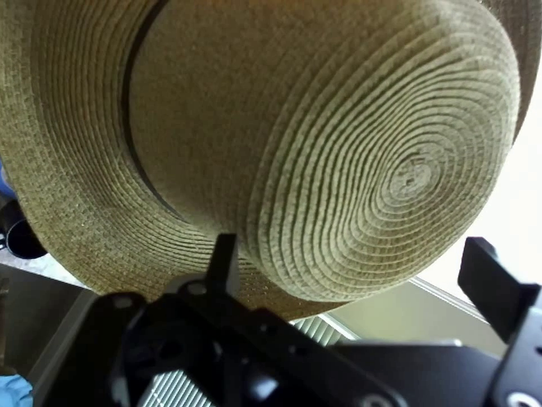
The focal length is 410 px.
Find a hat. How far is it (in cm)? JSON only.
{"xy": [333, 147], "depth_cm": 14.7}
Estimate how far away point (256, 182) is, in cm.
15.4
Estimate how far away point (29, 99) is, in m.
0.200
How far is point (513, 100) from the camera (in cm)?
16.7
